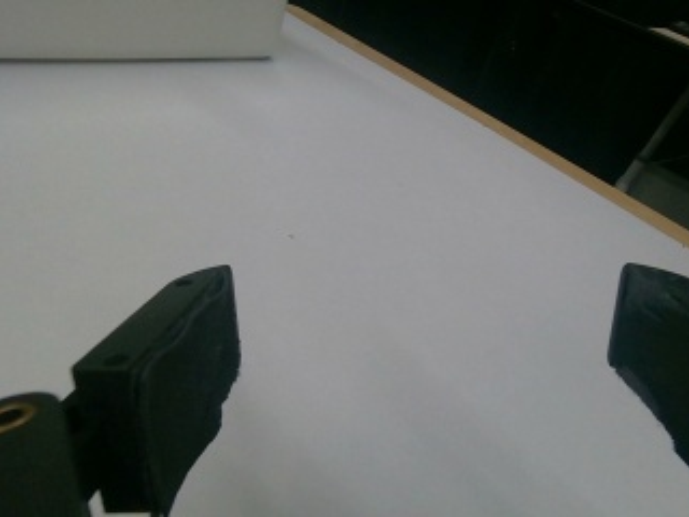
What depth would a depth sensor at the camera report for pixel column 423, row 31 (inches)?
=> I'd say 59.4 inches.
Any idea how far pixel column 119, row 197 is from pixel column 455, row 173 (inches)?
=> That's roughly 8.7 inches.
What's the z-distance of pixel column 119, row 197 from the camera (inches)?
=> 9.1 inches, roughly.
